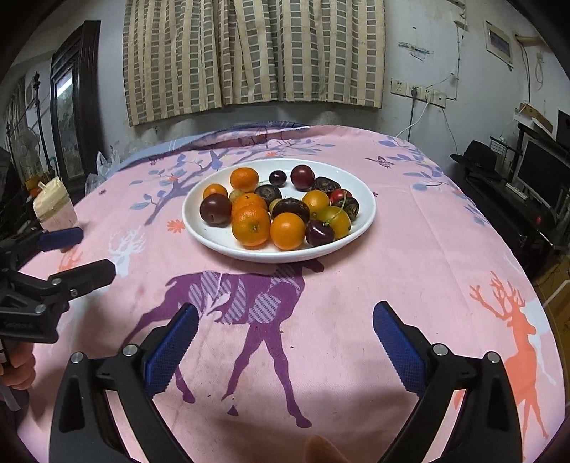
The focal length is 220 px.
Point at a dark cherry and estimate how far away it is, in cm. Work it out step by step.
Pixel: (319, 233)
Edge pixels: (305, 233), (333, 233)
Size in the image = 333 - 305 = 28 px
Physical size ~ 2.8 cm
Depth = focal length * physical size / size in the image = 220 * 2.8 / 28 = 22.0 cm
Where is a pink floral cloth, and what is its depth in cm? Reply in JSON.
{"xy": [285, 360], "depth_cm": 15.1}
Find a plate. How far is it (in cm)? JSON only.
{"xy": [355, 185], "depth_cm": 31.2}
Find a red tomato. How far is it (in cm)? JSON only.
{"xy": [339, 193], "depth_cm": 28.6}
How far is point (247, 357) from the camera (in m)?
0.15
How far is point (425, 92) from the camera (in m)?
0.78
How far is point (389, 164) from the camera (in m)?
0.46
